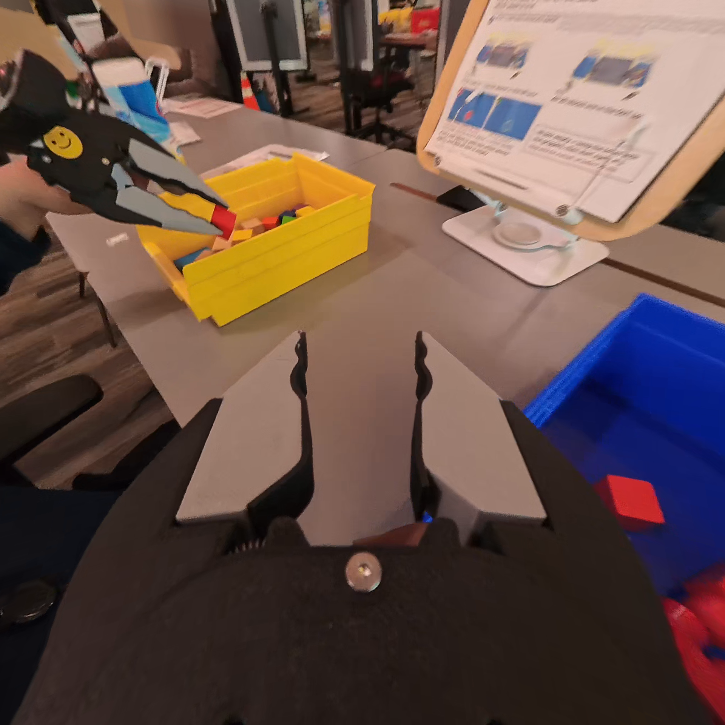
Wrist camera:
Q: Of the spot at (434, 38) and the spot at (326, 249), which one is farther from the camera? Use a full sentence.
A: Between the spot at (326, 249) and the spot at (434, 38), the object deeper in the scene is the spot at (434, 38).
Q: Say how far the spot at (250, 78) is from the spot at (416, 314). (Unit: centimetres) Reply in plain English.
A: Straight-line distance, the spot at (250, 78) to the spot at (416, 314): 450.6 cm.
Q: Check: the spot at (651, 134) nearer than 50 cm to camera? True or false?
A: true
